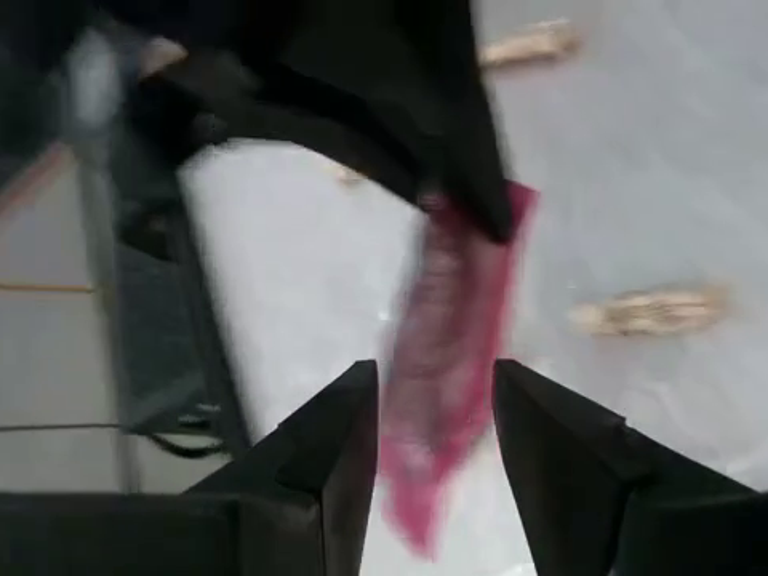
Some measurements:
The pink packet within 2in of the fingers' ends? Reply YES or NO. YES.
